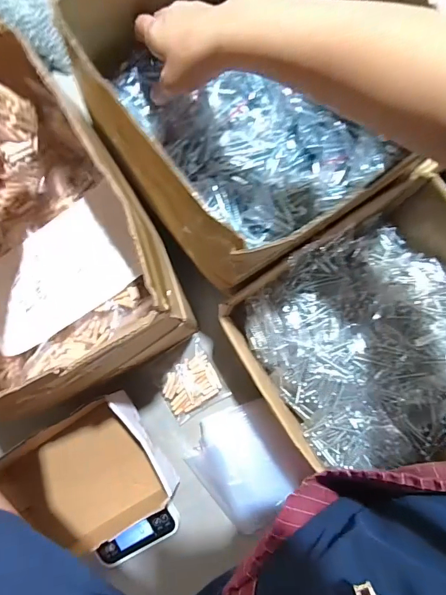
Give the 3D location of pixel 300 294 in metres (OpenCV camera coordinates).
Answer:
(0.091, 0.002, 0.479)

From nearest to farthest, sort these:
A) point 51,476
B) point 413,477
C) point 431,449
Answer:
point 413,477 → point 431,449 → point 51,476

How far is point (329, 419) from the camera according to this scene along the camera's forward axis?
0.443 metres

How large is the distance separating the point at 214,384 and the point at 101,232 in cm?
25.4

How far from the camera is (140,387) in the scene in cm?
52.6

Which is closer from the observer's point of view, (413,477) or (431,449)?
(413,477)

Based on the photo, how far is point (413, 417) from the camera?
0.433m

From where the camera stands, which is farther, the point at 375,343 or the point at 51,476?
the point at 51,476

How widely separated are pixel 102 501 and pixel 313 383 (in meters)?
0.348

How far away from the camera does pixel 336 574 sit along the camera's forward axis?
0.696ft

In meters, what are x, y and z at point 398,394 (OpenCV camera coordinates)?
(0.196, 0.114, 0.438)

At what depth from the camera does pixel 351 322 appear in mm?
467

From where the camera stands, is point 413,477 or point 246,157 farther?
point 246,157

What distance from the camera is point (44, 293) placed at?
46.4 cm

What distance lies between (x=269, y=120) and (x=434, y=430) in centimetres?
42.9

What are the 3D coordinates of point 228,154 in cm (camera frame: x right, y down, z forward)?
(0.3, -17.5, 54.0)

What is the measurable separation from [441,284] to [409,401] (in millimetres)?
150

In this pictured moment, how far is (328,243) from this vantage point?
0.462m

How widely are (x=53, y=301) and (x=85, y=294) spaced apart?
0.045m

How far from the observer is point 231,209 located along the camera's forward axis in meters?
0.489

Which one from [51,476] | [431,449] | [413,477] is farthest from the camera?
[51,476]

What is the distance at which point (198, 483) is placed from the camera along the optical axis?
53.4 centimetres

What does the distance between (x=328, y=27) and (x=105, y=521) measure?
588 millimetres
